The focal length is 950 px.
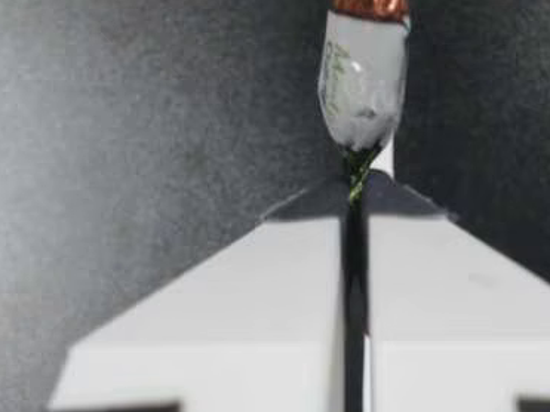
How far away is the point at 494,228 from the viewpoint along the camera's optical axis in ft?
1.044

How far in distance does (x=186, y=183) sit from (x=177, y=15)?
2.40 inches

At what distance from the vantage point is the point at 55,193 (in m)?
0.334

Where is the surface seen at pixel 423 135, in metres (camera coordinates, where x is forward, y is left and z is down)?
(0.325, -0.051, -0.024)

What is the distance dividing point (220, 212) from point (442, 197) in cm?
7.7

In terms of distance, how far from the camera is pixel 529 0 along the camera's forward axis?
1.081 feet

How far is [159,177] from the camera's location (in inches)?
13.06

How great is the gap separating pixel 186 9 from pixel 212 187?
65 millimetres

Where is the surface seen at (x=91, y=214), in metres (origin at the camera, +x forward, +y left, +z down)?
(0.332, 0.063, 0.003)

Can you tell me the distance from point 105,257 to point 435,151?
11.9 cm

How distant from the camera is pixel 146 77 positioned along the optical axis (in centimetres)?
33.8

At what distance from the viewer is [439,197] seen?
0.322 metres

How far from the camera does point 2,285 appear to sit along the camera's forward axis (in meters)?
0.331

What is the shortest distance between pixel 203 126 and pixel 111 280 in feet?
0.203

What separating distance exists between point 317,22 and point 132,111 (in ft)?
0.237

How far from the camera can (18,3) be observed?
347 millimetres

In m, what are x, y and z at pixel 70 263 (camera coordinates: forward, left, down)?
(0.330, 0.070, 0.020)

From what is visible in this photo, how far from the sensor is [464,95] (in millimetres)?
326
